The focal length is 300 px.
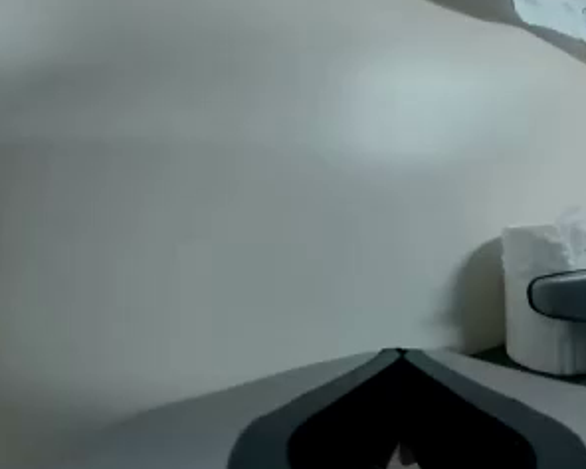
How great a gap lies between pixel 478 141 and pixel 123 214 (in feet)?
0.932

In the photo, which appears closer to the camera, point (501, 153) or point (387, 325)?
point (387, 325)

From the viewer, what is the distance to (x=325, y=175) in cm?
21.0

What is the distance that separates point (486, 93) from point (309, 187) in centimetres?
20.7

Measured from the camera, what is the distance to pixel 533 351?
147 mm

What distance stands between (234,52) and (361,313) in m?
0.216

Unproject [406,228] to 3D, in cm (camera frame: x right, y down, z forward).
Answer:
(8.3, -0.4, 20.9)

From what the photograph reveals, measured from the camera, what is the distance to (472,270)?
20.9cm

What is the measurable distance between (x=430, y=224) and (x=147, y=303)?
0.663 ft

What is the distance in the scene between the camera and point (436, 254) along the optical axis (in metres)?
0.208

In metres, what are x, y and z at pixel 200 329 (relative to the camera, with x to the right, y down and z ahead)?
(-0.058, 0.058, 0.192)

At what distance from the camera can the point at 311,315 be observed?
0.647 ft

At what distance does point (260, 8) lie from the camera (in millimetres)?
223

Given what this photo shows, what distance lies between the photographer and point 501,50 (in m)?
0.245

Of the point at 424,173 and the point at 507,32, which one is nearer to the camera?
the point at 424,173

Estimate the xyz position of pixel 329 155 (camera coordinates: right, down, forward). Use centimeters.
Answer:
(2.5, -5.7, 21.2)

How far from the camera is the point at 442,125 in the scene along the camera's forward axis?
0.224 metres

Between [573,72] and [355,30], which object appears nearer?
[355,30]

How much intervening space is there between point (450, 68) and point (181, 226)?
0.269 meters

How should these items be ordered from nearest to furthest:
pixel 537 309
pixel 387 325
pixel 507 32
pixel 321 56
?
pixel 537 309 → pixel 387 325 → pixel 321 56 → pixel 507 32

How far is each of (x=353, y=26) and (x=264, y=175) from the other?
0.160 meters

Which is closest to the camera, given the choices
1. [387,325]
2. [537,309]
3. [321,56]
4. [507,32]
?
[537,309]

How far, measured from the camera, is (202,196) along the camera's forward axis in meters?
0.202
